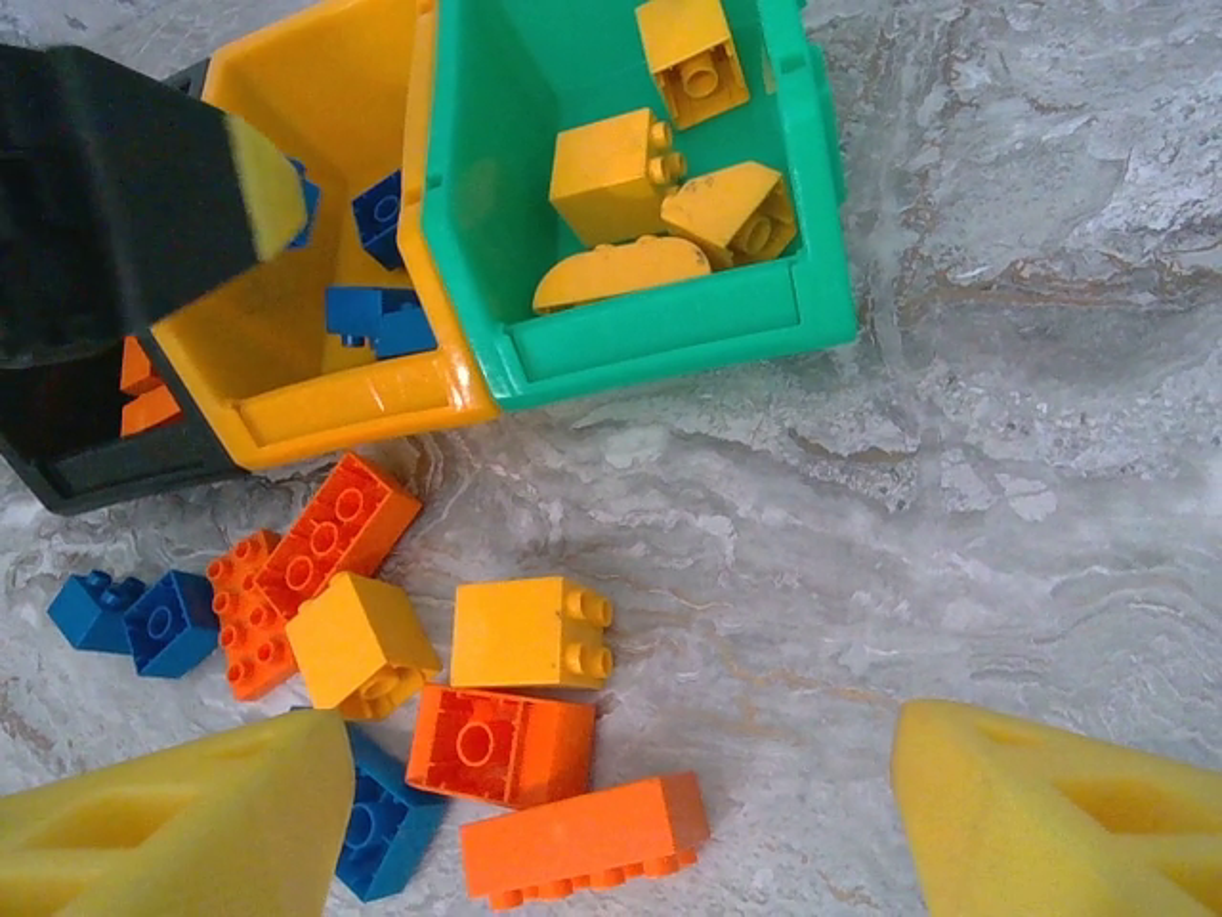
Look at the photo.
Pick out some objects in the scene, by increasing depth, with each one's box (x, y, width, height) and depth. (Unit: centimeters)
1. orange toy brick: [460, 772, 250, 137], 19.2 cm
2. yellow toy brick: [451, 577, 162, 111], 22.2 cm
3. orange toy brick: [407, 686, 189, 122], 23.0 cm
4. blue toy brick: [336, 724, 111, 178], 23.8 cm
5. yellow toy brick: [661, 162, 137, 107], 24.0 cm
6. yellow toy brick: [533, 235, 179, 80], 24.6 cm
7. yellow toy brick: [286, 573, 155, 147], 24.7 cm
8. yellow toy brick: [550, 109, 135, 137], 26.4 cm
9. yellow toy brick: [636, 0, 114, 130], 27.3 cm
10. blue toy brick: [374, 294, 63, 65], 27.6 cm
11. orange toy brick: [256, 453, 166, 168], 28.1 cm
12. green plastic bin: [422, 0, 435, 409], 29.2 cm
13. orange toy brick: [206, 529, 92, 172], 29.6 cm
14. blue toy brick: [124, 571, 96, 107], 30.1 cm
15. blue toy brick: [48, 571, 99, 84], 30.9 cm
16. blue toy brick: [353, 172, 52, 99], 32.8 cm
17. yellow plastic bin: [153, 0, 345, 470], 33.0 cm

